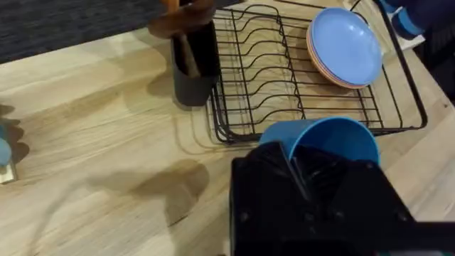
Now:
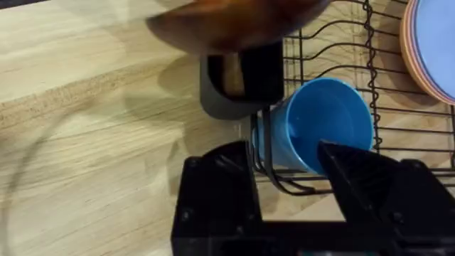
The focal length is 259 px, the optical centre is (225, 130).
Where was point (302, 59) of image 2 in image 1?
[242, 68]
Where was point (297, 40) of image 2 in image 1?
[238, 57]
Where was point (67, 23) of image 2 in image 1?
[84, 58]
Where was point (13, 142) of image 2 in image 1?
[53, 133]
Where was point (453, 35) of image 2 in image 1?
[344, 45]
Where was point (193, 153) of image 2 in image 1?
[175, 134]
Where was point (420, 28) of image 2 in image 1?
[319, 42]
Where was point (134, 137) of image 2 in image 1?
[134, 126]
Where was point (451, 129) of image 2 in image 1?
[361, 107]
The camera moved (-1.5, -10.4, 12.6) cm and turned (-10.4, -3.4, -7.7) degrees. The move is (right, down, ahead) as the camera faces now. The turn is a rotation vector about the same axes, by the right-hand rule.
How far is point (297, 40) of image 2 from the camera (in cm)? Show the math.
Same point in image 1: (238, 57)
Lens distortion: small
With the camera's turn undone = (238, 57) rotated by (10.4, 3.4, 7.7) degrees = (269, 6)
Disparity in y = 6 - 40 = -34 px
Pixels from centre = 6 - 130 = -124 px
Depth = (focal length * move down - pixels from centre * move ahead) / disparity = (259 * (-10.4) - (-124) * 12.6) / (-34) = (-2693.6 - (-1562.4)) / (-34) = -1131.2 / (-34) = 33.3 cm
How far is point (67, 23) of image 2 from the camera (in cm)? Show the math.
Same point in image 1: (84, 58)
Lens distortion: small
With the camera's turn undone = (84, 58) rotated by (10.4, 3.4, 7.7) degrees = (108, -11)
Disparity in x = 108 - 67 = 41 px
Pixels from centre = 108 - 225 = -117 px
Depth = (focal length * move right - pixels from centre * move ahead) / disparity = (259 * (-1.5) - (-117) * 12.6) / 41 = (-388.5 - (-1474.2)) / 41 = 1085.7 / 41 = 26.5 cm
